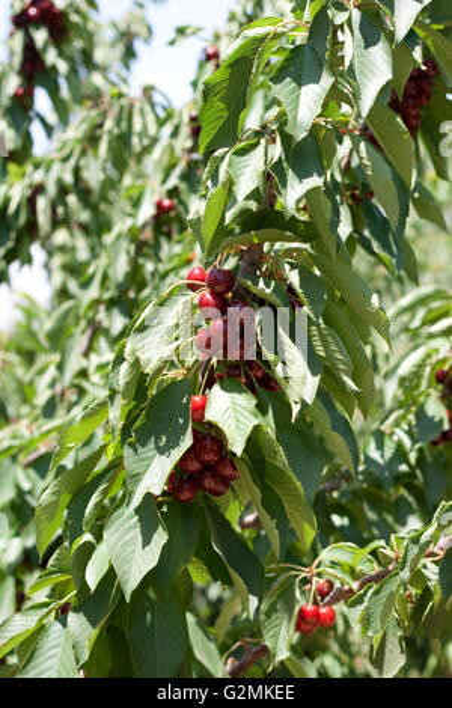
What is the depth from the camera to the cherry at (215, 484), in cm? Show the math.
Edges: (198, 474), (227, 492)
Real size parallel to the image plane: about 3.3 cm
Size in pixels = sqrt((227 - 198)^2 + (492 - 474)^2) = 34 px
Focal length: about 1650 px
Depth = focal length * real size / size in pixels = 1650 * 3.3 / 34 = 160.1 cm
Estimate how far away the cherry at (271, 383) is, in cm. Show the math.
Edges: (260, 377), (281, 391)
Real size parallel to the image plane: about 2.4 cm
Size in pixels = sqrt((281 - 260)^2 + (391 - 377)^2) = 25 px
Depth = focal length * real size / size in pixels = 1650 * 2.4 / 25 = 158.4 cm
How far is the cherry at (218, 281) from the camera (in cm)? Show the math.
Edges: (220, 267), (220, 295)
Real size parallel to the image plane: about 2.7 cm
Size in pixels = 295 - 267 = 28 px
Depth = focal length * real size / size in pixels = 1650 * 2.7 / 28 = 159.1 cm
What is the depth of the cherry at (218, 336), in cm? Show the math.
Edges: (218, 318), (218, 359)
Real size parallel to the image plane: about 3.9 cm
Size in pixels = 359 - 318 = 41 px
Depth = focal length * real size / size in pixels = 1650 * 3.9 / 41 = 157.0 cm
